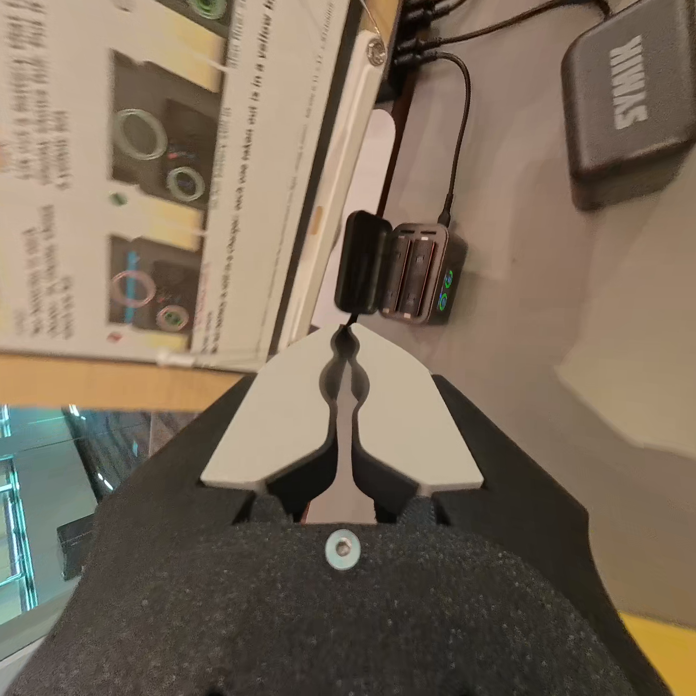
| depth at the spot at (x=2, y=512) | 368.5 cm |
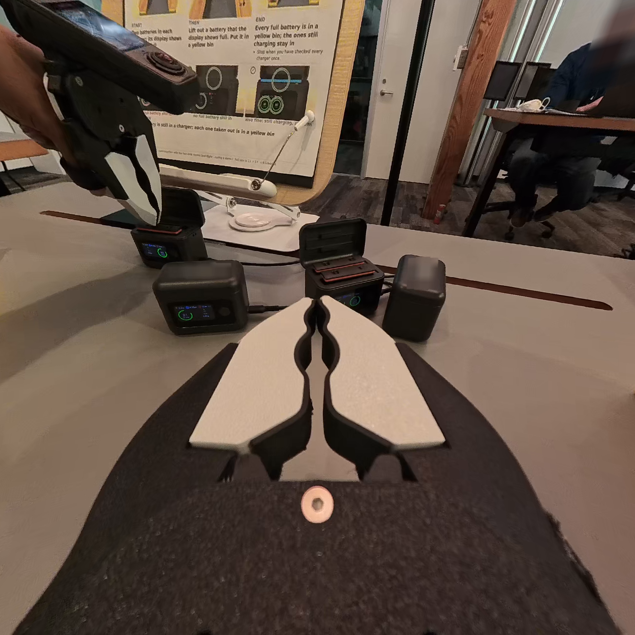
| depth at the spot at (x=316, y=419) | 20.1 cm |
